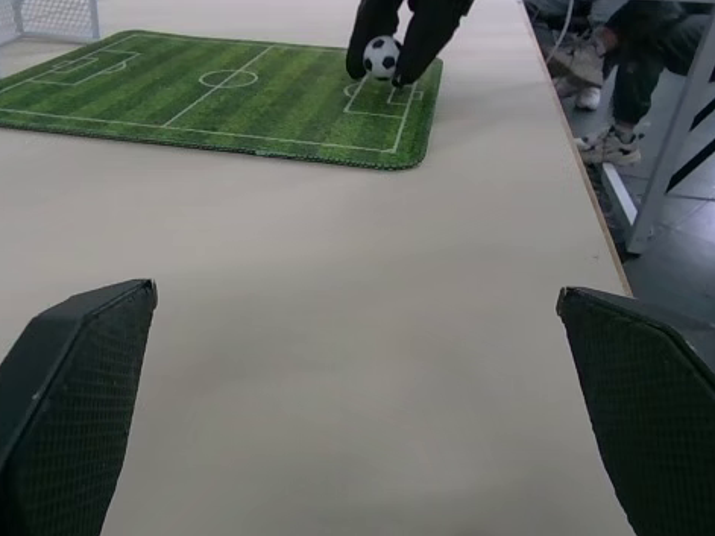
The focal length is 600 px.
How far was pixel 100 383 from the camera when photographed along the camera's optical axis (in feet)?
0.243

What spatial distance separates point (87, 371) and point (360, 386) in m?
0.079

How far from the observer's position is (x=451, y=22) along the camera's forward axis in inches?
11.94

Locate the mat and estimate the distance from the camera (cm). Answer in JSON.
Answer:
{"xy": [196, 91], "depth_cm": 31.3}

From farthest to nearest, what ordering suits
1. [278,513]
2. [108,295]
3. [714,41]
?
1. [714,41]
2. [278,513]
3. [108,295]

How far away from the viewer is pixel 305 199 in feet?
0.725

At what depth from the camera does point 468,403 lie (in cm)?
13.7

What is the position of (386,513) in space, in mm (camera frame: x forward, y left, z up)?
(113, -5, -46)

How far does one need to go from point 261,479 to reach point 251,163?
15.7cm

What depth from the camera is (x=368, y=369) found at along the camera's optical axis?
0.474 feet

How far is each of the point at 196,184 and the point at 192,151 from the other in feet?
0.107

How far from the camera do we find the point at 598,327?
88 millimetres

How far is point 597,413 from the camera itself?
0.093 meters

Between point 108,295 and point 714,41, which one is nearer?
point 108,295

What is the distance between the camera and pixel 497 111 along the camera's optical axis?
12.31 inches

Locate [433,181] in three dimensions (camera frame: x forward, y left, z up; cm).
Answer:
(23.9, -3.0, 3.4)

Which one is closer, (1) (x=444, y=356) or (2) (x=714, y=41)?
(1) (x=444, y=356)

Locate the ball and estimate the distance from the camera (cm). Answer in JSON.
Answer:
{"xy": [381, 55], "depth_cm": 32.1}

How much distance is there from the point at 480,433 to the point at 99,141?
0.210m
